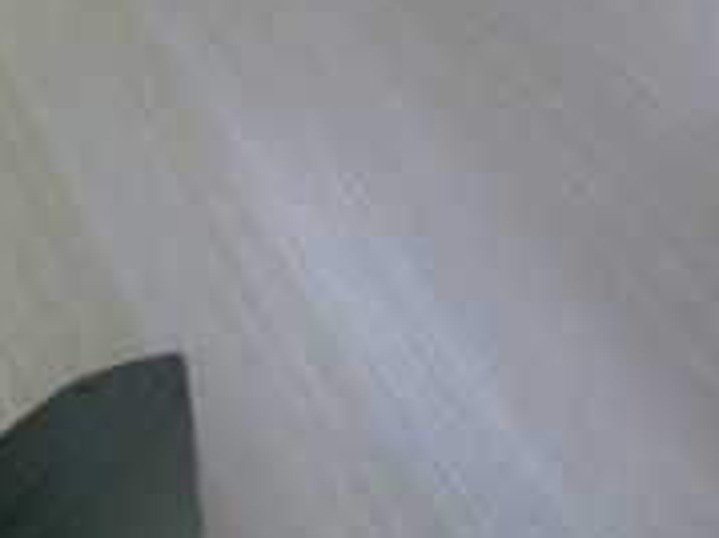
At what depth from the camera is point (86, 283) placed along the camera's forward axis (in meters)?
0.17

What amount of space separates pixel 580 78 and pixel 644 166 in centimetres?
2.7

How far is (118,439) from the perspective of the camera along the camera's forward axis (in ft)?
0.26

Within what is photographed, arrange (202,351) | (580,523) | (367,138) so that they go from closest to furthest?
(580,523) → (202,351) → (367,138)

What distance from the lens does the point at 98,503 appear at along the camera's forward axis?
2.98 inches

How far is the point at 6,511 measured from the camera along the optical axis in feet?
0.22

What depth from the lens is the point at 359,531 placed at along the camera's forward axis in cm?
13.6

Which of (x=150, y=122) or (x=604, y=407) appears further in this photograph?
(x=150, y=122)

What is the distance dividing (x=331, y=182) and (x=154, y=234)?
34mm

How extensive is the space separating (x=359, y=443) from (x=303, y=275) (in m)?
0.04

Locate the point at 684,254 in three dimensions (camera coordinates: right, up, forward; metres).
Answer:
(0.061, 0.003, 0.158)

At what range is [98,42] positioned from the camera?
202 millimetres

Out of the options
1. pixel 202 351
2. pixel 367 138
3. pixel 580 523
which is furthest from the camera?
pixel 367 138

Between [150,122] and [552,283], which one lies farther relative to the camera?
[150,122]

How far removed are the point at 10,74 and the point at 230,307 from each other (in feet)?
0.26

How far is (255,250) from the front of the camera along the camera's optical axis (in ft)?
0.55

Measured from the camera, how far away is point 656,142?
0.17 m

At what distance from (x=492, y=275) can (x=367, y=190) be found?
1.21 inches

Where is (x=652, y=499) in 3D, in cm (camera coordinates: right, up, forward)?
(4.7, -3.7, 13.3)

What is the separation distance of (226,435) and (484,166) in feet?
0.23

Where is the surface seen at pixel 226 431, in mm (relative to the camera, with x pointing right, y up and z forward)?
(-21, -27, 148)

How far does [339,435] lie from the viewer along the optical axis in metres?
0.14

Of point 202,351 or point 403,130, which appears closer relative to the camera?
point 202,351
